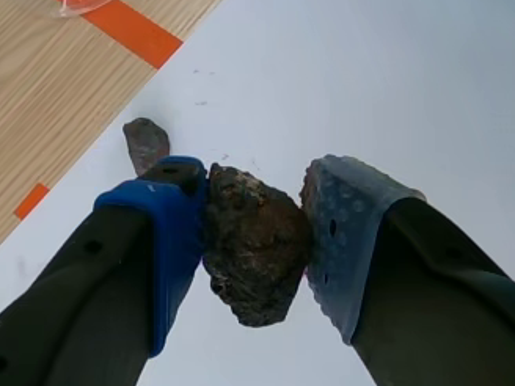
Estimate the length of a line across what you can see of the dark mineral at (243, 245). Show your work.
Real span ≈ 2.3 cm
Endpoints: (206, 244), (310, 248)
Span in the image = √((310 - 206)² + (248 - 244)²) = 104 px
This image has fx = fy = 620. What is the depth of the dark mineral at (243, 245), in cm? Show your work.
Depth = focal length × real span / span in the image = 620 × 2.3 / 104 = 13.7 cm
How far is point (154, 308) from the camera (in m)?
0.118
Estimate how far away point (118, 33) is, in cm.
33.0
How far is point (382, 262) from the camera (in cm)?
11.1
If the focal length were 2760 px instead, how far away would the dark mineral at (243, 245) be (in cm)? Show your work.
Depth = focal length × real span / span in the image = 2760 × 2.3 / 104 = 61.0 cm
